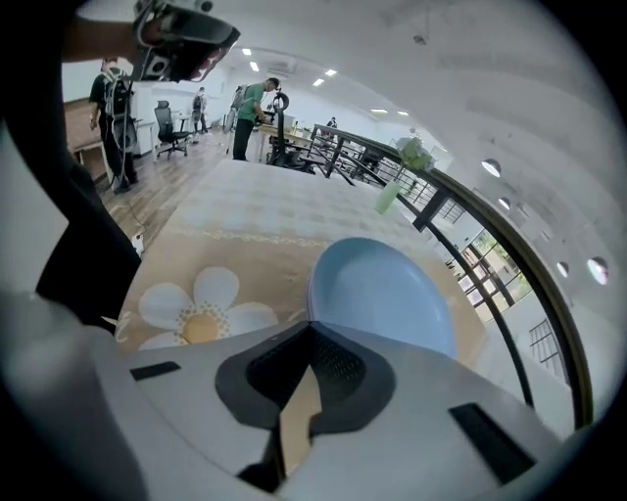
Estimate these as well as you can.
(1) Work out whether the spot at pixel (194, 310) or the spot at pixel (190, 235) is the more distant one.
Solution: The spot at pixel (190, 235)
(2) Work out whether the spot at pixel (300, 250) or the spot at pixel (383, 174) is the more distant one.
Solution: The spot at pixel (383, 174)
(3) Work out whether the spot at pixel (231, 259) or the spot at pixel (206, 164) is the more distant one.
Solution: The spot at pixel (206, 164)
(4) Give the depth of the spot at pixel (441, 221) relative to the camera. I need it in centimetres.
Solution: 397 centimeters
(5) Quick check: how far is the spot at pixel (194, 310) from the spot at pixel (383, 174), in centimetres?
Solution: 491 centimeters
